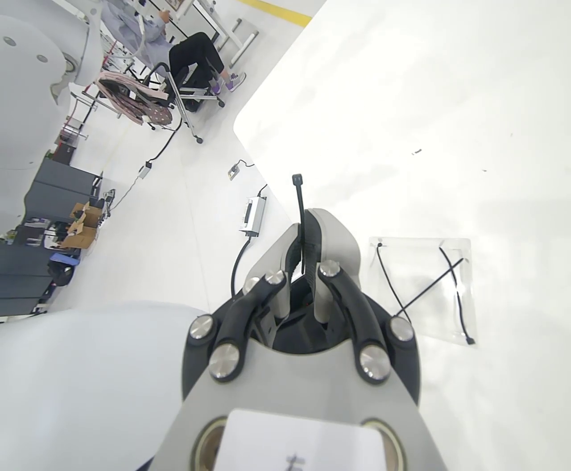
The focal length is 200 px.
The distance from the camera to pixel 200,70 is 211.0 centimeters.
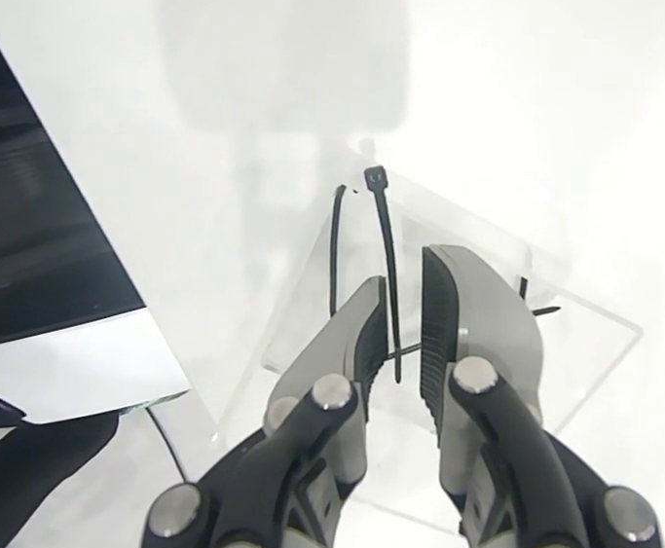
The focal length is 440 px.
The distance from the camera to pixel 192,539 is 7.1 centimeters.
